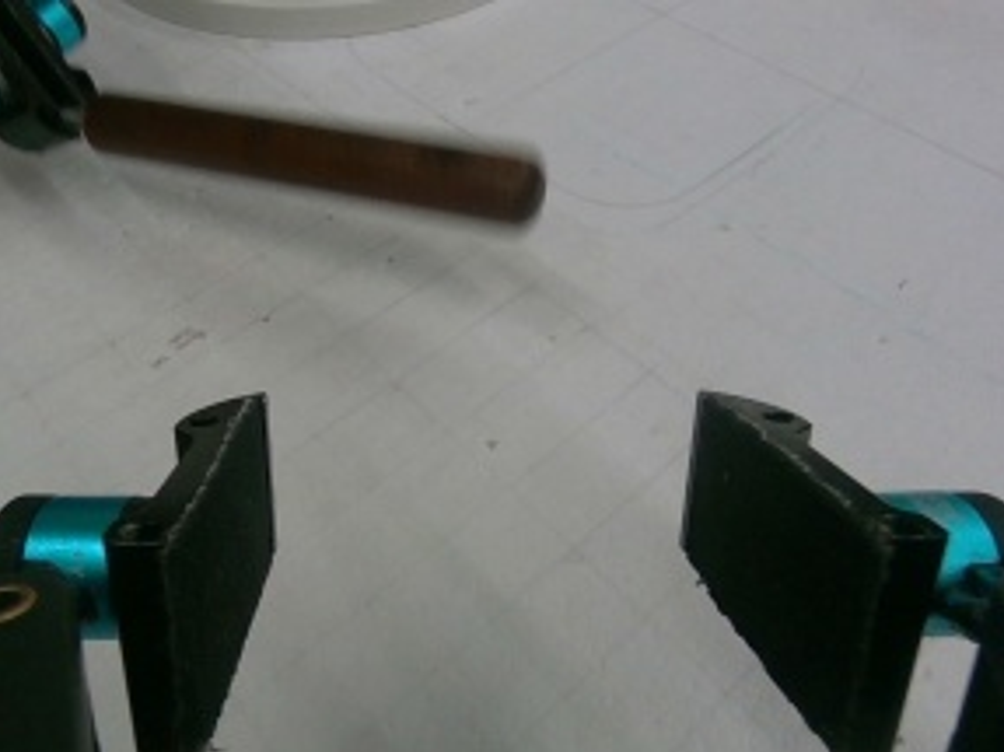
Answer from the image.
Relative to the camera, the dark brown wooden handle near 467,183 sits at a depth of 17.0 cm.
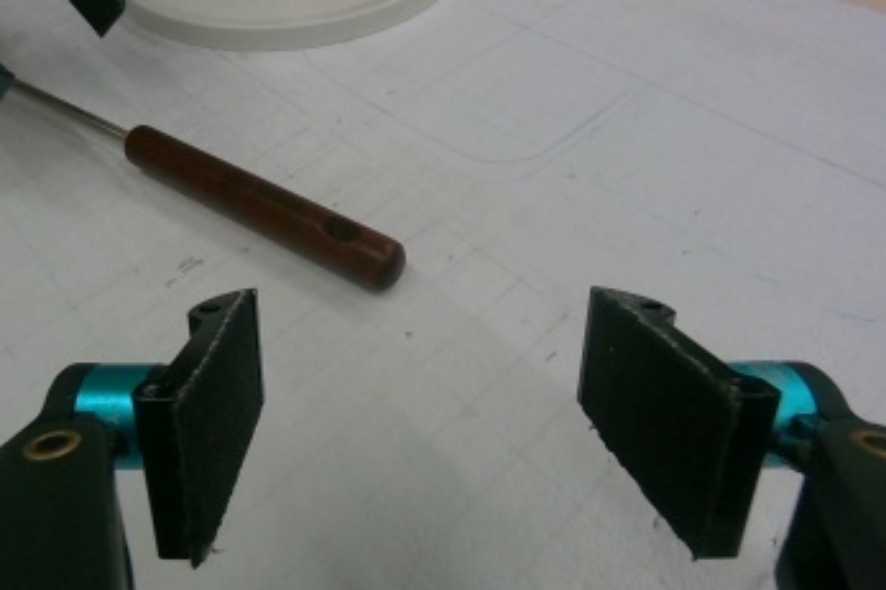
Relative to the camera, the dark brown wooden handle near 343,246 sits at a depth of 18.2 cm.
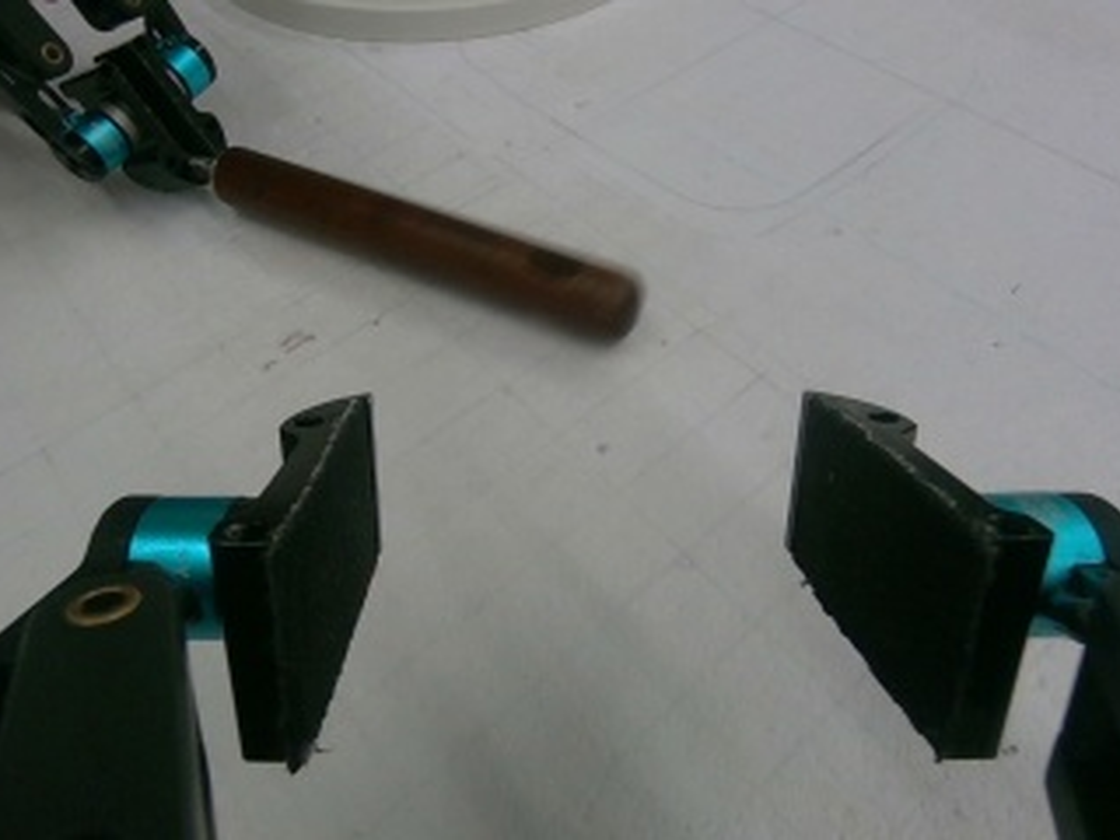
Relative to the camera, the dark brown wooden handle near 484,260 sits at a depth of 18.7 cm.
